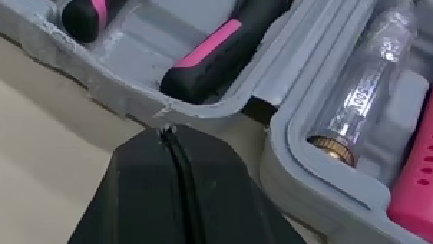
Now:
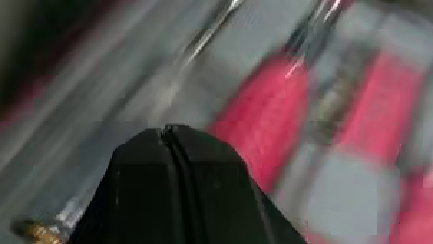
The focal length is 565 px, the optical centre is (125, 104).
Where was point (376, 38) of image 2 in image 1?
out of view
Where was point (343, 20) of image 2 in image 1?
out of view
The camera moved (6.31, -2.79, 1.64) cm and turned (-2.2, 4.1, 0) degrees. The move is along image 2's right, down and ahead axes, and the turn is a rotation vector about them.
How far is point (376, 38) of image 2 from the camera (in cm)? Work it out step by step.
Match in image 1: out of view, so can't triangulate
Estimated depth ≈ 20.8 cm
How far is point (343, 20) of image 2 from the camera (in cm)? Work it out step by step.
Match in image 1: out of view, so can't triangulate
Estimated depth ≈ 21.0 cm
